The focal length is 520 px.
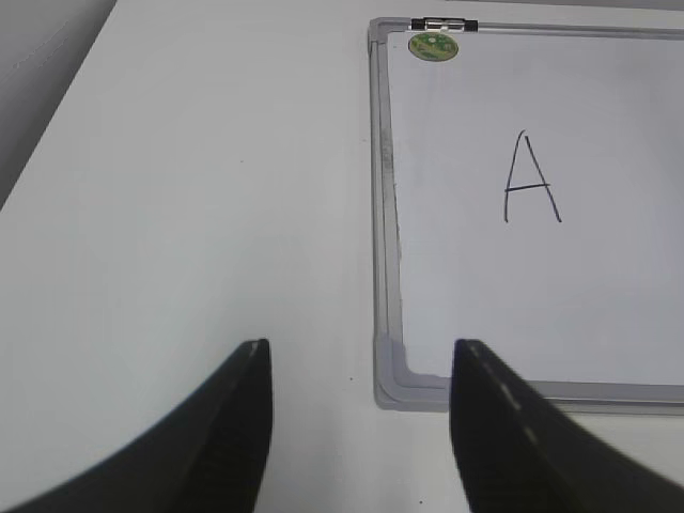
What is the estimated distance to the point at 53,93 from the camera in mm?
579

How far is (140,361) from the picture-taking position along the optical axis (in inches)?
13.95

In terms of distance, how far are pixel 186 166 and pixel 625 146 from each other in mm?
397

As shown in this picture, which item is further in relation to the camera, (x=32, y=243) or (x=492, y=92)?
(x=492, y=92)

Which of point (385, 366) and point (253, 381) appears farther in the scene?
point (385, 366)

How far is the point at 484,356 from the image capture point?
0.357 feet

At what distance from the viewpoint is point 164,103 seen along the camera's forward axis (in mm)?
519

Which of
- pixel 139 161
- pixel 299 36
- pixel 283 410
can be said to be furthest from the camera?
pixel 299 36

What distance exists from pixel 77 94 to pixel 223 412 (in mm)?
529

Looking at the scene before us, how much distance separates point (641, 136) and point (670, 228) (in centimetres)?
11.1

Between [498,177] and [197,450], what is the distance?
1.383ft

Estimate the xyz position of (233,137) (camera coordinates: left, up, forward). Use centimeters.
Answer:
(10.1, 9.5, 49.1)

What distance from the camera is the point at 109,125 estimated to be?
49.8cm

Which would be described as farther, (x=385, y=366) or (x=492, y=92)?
(x=492, y=92)

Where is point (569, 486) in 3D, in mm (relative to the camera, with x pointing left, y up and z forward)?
(-28, -31, 66)

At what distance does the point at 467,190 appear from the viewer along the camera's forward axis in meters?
0.45

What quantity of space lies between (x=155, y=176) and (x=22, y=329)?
0.16 m

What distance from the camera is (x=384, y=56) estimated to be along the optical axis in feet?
1.86

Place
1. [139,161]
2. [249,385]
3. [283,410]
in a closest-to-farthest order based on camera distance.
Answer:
[249,385] → [283,410] → [139,161]

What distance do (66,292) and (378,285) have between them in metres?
0.23

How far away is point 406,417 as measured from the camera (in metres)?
0.34

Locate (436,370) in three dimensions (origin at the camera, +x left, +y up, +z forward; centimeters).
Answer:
(-6.3, -8.7, 35.0)

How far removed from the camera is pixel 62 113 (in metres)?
0.51
